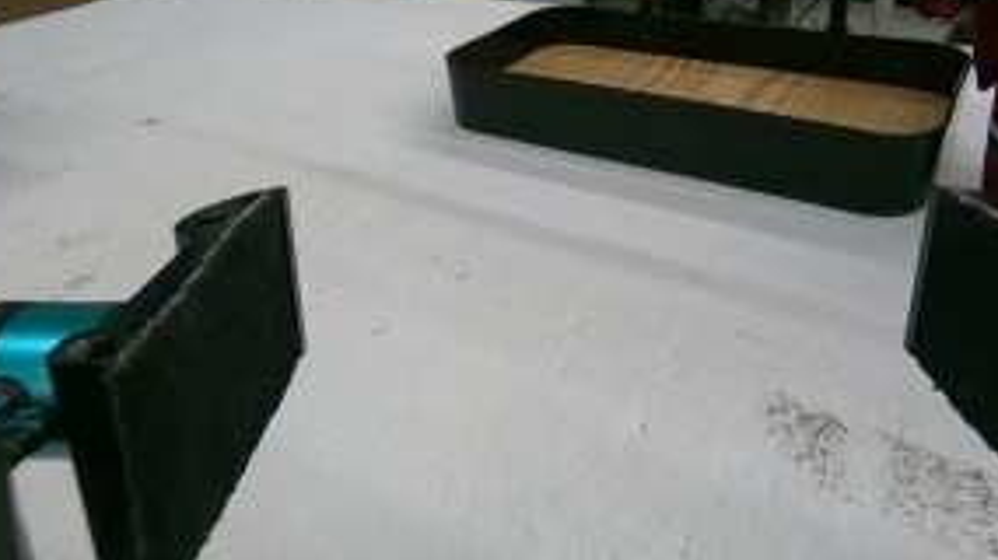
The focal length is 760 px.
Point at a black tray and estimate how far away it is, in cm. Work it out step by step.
Pixel: (695, 138)
Endpoints: (451, 80), (945, 133)
Size in the image = sqrt((945 - 451)^2 + (133 - 80)^2) = 497 px
True size ≈ 18.6 cm
Distance = focal length * true size / size in the image = 760 * 18.6 / 497 = 28.4 cm
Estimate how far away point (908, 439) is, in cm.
16.7
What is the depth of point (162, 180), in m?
0.313
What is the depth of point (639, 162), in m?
0.290
